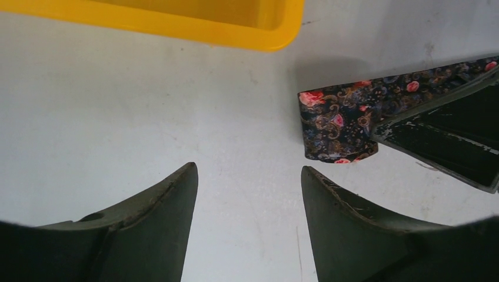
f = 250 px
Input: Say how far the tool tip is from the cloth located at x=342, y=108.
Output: about 10.6 centimeters
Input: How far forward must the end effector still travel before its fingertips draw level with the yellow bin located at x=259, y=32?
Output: about 5.9 centimeters
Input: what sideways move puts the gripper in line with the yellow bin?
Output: right by 0.7 centimeters
